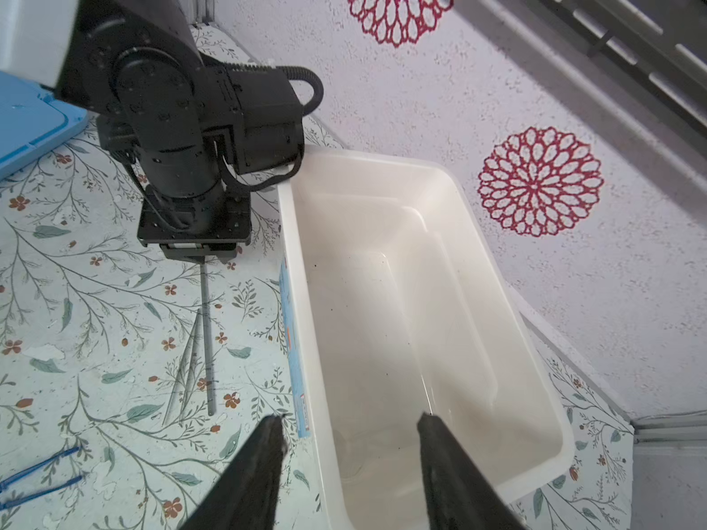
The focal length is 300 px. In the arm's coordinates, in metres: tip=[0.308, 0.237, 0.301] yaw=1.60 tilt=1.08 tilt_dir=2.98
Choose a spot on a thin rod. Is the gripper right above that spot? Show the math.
Thin rod: at (207, 335)
Spot straight below the gripper: (262, 459)
Offset right in the image ≈ -0.082 m
Offset up in the image ≈ 0.118 m
Image right, in the arm's axes = (cos(yaw), sin(yaw)) = (cos(1.60), sin(1.60)) = (-0.029, 1.000)
Image up, in the arm's axes = (-sin(yaw), cos(yaw)) = (-1.000, -0.029)
Move = offset right × image right + offset up × image up = -0.082 × (-0.029, 1.000) + 0.118 × (-1.000, -0.029) = (-0.116, -0.085) m
Goal = tip + move = (0.308, 0.237) + (-0.116, -0.085) = (0.192, 0.152) m
Distance to move = √((-0.116)² + (-0.085)²) = 0.144 m
Lined up (within 0.02 m)? 0.144 ≥ 0.02, so no
